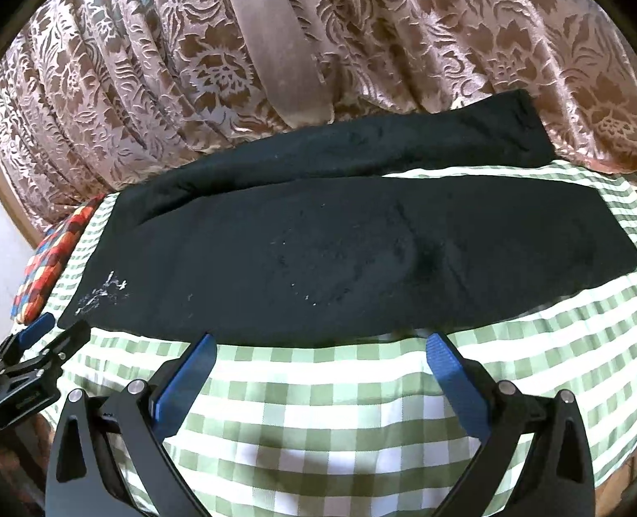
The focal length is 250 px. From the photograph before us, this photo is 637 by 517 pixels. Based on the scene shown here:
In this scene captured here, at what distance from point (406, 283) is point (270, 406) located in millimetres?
125

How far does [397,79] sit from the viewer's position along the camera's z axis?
35.2 cm

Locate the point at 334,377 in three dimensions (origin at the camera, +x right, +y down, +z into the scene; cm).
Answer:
(1.0, 7.4, 14.5)

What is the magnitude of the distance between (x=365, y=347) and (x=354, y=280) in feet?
0.169

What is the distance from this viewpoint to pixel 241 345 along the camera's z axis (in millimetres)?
174

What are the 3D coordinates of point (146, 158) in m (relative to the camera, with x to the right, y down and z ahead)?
(-0.413, -0.243, 0.471)

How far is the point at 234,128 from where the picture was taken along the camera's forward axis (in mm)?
452

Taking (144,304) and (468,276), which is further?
(144,304)

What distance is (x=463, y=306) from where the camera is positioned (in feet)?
0.502

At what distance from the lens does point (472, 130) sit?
293mm

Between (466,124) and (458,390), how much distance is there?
0.384 m

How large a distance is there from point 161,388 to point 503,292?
210 millimetres

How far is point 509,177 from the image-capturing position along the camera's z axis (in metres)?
0.227

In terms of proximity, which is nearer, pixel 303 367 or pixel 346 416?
pixel 346 416

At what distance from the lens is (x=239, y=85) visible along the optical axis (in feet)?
1.207

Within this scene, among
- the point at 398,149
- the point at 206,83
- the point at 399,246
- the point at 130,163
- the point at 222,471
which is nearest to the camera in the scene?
the point at 222,471

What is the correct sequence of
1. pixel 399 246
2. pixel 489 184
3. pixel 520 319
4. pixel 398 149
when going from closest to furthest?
pixel 520 319 < pixel 399 246 < pixel 489 184 < pixel 398 149

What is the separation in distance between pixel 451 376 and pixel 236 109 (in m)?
0.520

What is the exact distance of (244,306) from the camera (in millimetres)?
192

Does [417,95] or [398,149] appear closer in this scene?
[398,149]

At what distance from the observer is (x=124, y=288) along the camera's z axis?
24.3 cm

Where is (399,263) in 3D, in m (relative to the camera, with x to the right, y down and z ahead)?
(0.062, 0.004, 0.186)

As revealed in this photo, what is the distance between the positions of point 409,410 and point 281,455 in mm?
79
